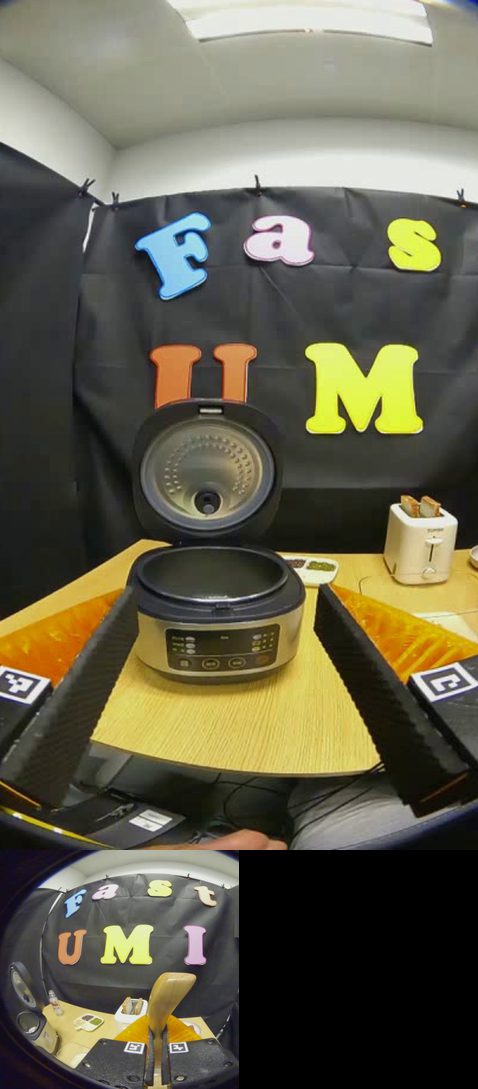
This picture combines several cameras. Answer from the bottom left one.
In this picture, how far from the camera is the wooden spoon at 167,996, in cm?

Its depth is about 7.1 cm.

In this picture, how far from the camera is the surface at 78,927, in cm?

Its depth is about 75.8 cm.

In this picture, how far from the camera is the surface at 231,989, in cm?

Its depth is about 42.4 cm.

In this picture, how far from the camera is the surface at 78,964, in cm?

Its depth is about 77.8 cm.

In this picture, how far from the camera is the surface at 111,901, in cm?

Its depth is about 66.8 cm.

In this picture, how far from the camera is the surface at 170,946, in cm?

Its depth is about 58.2 cm.

